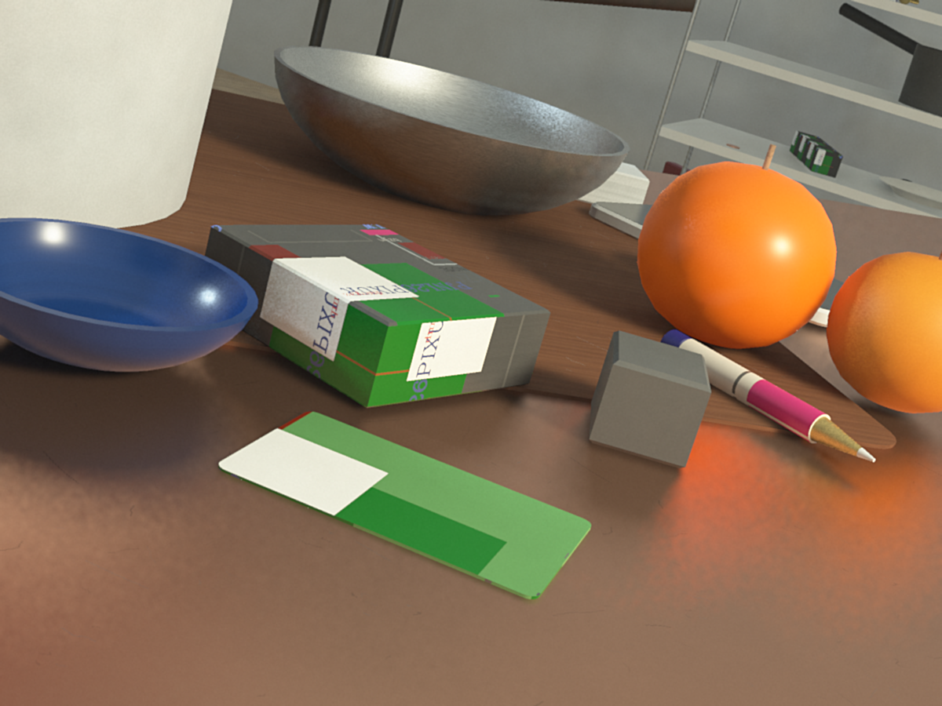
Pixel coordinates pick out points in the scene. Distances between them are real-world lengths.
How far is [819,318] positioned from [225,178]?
0.280 meters

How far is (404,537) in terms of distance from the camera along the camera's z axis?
1.090 ft

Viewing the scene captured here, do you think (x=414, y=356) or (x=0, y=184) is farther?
(x=0, y=184)

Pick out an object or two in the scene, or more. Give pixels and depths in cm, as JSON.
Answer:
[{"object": "bowl", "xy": [440, 150], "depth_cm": 61.2}, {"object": "marker", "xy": [768, 398], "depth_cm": 49.1}]

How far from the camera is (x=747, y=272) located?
528 mm

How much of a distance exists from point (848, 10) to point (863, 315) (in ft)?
6.563

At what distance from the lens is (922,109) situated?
7.285 feet

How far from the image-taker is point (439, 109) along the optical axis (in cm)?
77.3

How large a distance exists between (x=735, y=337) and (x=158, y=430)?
0.878 ft

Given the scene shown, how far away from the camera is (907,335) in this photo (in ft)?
1.695

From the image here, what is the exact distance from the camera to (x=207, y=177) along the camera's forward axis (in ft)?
1.986

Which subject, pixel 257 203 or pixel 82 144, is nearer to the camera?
pixel 82 144

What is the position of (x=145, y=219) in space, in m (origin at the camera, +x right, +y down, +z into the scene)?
(-0.120, -0.049, 0.514)

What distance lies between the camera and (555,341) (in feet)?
1.687

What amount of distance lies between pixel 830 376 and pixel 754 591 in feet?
0.775

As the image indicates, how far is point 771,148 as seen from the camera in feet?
1.808

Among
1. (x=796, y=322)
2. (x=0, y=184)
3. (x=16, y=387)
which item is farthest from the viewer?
(x=796, y=322)

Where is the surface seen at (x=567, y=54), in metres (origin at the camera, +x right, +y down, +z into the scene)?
(0.281, -0.867, 4.038)
